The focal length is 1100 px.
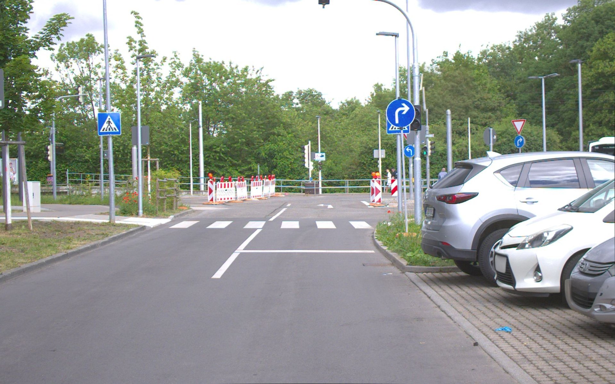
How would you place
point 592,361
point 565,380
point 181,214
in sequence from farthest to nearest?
1. point 181,214
2. point 592,361
3. point 565,380

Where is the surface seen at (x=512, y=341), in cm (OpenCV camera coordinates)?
(183, 135, 971)

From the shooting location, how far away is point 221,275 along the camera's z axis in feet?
53.4

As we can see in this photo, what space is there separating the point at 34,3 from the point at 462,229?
12.7 m

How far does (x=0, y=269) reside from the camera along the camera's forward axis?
1592 cm

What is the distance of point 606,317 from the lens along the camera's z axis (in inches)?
360

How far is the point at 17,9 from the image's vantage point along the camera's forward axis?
23.0m

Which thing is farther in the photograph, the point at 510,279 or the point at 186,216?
the point at 186,216

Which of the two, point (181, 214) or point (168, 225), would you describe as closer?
point (168, 225)

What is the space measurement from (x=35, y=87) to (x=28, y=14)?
159cm

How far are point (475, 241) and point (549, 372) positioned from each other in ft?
18.0

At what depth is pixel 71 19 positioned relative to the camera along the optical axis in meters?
23.6

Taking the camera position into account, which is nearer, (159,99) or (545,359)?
(545,359)

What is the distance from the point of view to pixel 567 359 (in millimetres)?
8677

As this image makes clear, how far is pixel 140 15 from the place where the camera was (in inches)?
1556

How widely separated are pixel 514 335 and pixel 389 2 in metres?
17.0

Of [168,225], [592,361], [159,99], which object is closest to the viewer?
[592,361]

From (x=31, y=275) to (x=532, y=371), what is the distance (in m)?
9.44

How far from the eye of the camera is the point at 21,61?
2344 centimetres

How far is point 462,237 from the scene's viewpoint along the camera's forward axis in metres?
13.7

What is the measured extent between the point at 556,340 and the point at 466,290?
4.39m

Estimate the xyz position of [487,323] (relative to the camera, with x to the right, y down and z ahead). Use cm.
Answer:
(180, 133, 1086)

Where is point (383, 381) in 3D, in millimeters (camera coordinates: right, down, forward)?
(573, 1411, 8033)
